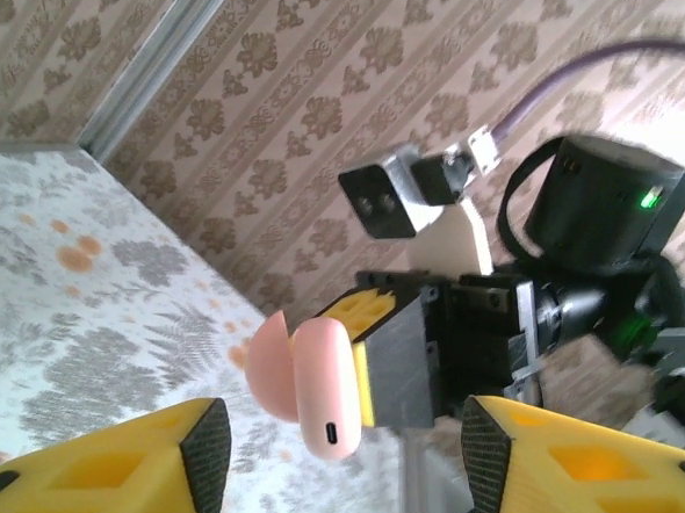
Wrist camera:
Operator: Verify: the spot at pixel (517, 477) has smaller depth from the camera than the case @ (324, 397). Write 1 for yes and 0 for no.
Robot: 1
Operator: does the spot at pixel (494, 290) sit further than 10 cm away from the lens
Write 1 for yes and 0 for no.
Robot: 1
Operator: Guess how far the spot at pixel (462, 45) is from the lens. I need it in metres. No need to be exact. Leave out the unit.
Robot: 0.67
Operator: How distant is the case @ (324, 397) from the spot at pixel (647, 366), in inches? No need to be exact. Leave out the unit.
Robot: 9
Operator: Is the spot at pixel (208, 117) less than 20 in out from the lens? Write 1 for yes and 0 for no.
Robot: 0
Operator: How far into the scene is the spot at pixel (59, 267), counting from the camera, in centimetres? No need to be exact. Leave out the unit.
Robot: 49
